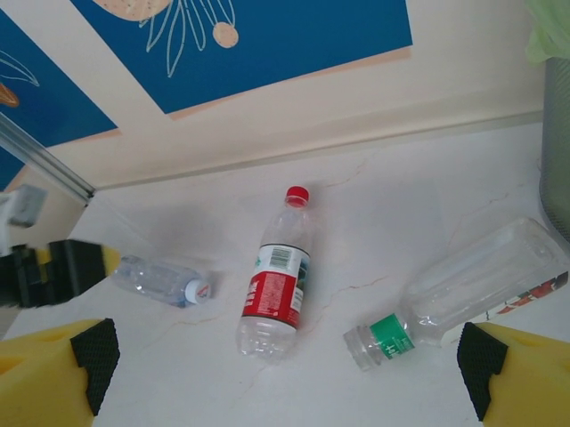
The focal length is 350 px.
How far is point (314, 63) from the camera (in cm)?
47.4
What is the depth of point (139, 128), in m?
0.659
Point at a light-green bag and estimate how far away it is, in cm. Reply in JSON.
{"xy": [549, 42], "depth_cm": 22.2}
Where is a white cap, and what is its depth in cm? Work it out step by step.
Location: (197, 293)
Edge pixels: (197, 278), (197, 303)
Size in the image = 303 - 278 = 25 px
True size ≈ 3.3 cm
Distance from the camera = focal length * true size / size in the image = 350 * 3.3 / 25 = 46.2 cm
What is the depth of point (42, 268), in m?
0.346
